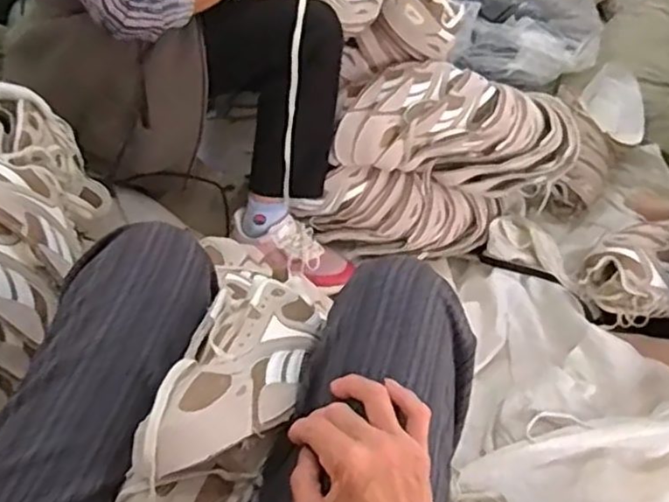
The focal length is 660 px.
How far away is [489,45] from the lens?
4.906 ft

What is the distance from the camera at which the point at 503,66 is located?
1.46 m

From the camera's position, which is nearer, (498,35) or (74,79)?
(74,79)

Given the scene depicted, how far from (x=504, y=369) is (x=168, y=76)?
677 millimetres

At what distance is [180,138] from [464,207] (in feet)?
1.59

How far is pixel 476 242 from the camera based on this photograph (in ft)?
3.77

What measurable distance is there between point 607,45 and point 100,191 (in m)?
1.17

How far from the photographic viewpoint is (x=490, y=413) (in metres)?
0.96

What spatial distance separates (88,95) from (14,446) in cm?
65.4

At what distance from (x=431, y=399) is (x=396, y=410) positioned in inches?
1.32

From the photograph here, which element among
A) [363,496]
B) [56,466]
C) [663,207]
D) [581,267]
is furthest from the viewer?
[663,207]

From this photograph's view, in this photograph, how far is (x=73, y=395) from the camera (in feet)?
1.60

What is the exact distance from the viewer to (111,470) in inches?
18.75

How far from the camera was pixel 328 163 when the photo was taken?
3.476ft

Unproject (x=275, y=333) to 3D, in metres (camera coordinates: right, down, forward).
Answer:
(-0.048, 0.068, 0.540)

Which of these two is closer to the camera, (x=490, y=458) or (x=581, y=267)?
(x=490, y=458)

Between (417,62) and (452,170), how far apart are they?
0.599 ft

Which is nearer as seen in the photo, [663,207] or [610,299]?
[610,299]

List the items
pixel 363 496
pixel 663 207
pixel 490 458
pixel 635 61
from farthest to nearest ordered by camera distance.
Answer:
pixel 635 61
pixel 663 207
pixel 490 458
pixel 363 496

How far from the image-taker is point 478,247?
115.9cm

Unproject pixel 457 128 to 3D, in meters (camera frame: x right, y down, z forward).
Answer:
(0.191, -0.190, 1.025)

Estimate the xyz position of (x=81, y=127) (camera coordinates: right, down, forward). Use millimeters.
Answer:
(-390, -191, 1006)

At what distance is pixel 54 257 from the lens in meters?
0.68
